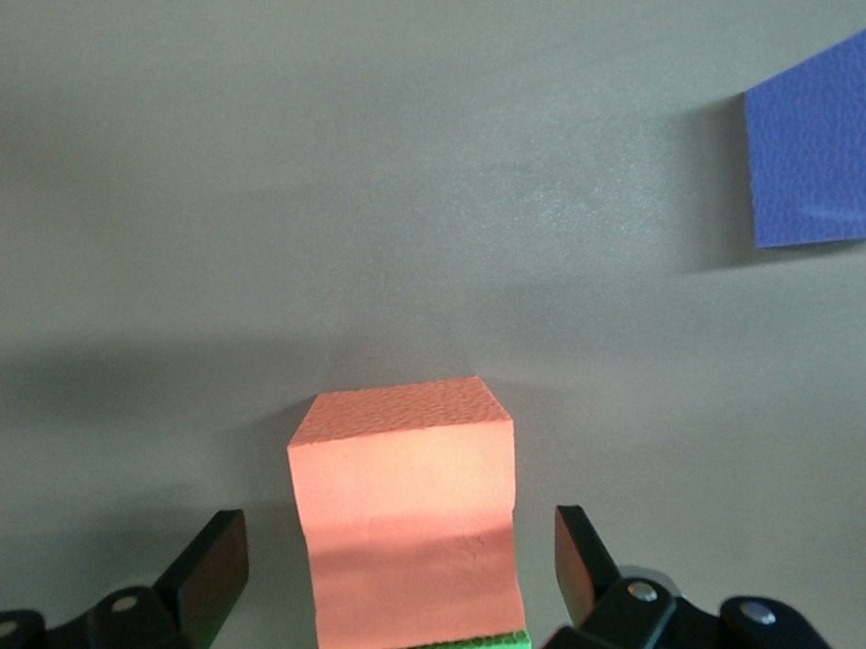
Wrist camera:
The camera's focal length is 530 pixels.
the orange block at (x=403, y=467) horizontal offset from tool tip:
Right by 0.2cm
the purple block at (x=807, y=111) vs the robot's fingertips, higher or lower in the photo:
Higher
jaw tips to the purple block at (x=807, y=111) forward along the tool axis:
2.0cm
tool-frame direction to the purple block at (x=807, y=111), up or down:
Up
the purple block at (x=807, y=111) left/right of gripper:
Right
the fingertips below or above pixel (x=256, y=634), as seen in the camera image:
Above
